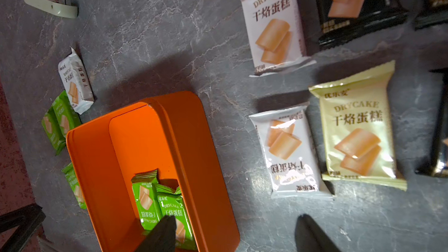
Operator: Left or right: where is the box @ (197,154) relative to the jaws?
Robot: left
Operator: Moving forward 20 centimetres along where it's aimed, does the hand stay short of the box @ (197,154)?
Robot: no
